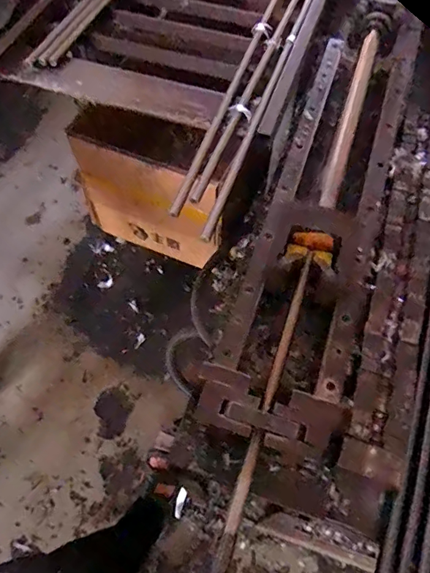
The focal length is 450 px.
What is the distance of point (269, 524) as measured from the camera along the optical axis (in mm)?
1316

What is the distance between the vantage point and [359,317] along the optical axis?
0.71 m

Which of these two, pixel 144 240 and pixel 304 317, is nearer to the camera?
pixel 304 317

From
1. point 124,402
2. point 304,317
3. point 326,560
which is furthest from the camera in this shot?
point 124,402

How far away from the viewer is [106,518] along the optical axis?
1.33m

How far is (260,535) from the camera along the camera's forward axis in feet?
4.28

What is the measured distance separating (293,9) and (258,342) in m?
0.83

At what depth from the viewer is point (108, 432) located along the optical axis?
57.48 inches

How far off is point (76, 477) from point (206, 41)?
1295 millimetres

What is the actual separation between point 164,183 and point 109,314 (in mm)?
628

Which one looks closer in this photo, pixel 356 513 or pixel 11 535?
pixel 356 513

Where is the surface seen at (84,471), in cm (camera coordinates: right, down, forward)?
(-40.5, 57.6, 141.0)

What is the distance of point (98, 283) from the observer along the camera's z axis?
1.74 metres

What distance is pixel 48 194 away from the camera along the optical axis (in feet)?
6.39

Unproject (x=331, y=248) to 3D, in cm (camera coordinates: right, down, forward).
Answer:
(18.6, -6.1, 72.9)

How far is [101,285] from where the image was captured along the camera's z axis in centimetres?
174.2

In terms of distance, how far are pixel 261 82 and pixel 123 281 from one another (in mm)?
1018

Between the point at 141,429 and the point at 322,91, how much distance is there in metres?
1.10

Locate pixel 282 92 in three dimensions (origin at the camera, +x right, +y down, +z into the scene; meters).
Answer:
(0.136, -0.389, 0.911)

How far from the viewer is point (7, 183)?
202.8 centimetres

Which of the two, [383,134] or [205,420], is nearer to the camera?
[205,420]

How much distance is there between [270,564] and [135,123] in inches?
52.47

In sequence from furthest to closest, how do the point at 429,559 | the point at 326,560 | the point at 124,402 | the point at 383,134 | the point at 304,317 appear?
the point at 124,402 > the point at 326,560 > the point at 383,134 > the point at 304,317 > the point at 429,559
